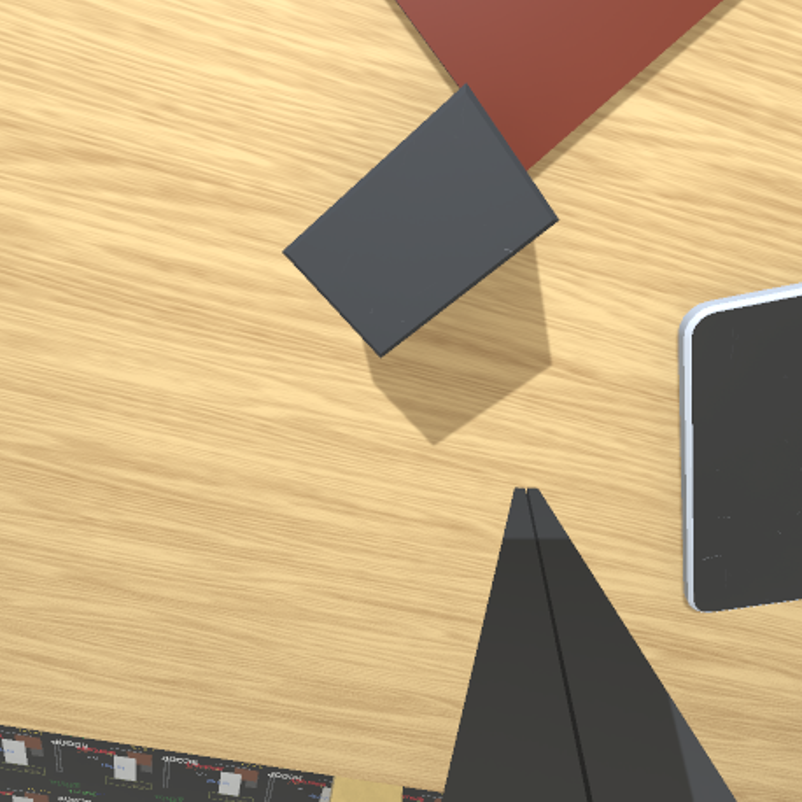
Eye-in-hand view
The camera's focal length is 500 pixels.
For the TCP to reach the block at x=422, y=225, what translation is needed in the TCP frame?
Left 26mm, up 67mm, forward 15mm.
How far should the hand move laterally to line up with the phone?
Right 108mm.
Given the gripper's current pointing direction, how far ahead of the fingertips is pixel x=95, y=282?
67mm.
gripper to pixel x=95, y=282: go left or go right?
Left.
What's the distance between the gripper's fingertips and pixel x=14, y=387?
202mm.
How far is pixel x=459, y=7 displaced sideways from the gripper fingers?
Left 19mm.
